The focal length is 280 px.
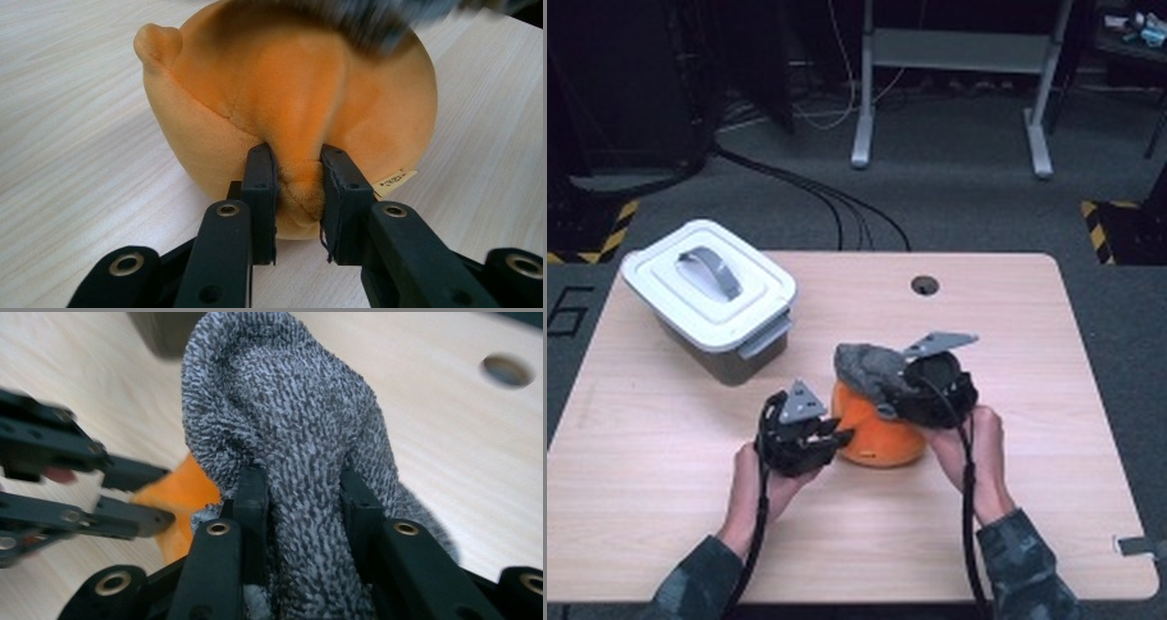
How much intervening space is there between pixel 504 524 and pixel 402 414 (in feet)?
0.397

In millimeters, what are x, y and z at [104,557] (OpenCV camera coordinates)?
(-126, 69, 209)

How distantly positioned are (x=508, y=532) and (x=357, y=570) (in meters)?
0.212

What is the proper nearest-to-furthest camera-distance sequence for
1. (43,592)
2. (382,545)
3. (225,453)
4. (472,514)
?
(382,545) → (225,453) → (43,592) → (472,514)

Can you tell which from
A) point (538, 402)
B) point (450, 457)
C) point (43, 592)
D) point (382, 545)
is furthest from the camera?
point (538, 402)

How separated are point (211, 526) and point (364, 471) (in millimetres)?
55

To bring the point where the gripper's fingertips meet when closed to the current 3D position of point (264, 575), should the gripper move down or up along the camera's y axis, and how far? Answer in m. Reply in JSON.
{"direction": "down", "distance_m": 0.021}

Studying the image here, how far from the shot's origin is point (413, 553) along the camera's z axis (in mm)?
60

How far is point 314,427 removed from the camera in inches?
3.23

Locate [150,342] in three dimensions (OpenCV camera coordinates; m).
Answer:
(-0.124, -0.129, 0.287)

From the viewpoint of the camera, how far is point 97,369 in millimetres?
303

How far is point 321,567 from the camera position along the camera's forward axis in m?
0.070

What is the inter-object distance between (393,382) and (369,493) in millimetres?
252

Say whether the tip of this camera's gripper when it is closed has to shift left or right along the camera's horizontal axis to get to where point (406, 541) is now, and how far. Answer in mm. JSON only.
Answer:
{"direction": "right", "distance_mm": 23}

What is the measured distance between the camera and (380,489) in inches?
3.77

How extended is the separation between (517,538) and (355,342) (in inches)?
9.59

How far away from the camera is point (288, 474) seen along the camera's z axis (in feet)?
0.257

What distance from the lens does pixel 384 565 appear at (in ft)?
0.211

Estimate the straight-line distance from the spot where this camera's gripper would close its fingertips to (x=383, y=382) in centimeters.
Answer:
22.9

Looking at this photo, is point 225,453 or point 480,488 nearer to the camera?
point 225,453

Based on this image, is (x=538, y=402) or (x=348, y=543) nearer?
(x=348, y=543)

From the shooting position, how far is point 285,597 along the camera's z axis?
72 mm

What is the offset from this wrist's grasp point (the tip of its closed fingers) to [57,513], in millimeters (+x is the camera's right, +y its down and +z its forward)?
(-102, 12, 7)

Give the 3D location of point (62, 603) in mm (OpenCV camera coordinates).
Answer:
(-147, 97, 195)

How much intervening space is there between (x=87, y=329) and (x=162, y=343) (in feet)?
0.417

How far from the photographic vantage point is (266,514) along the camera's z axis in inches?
3.00
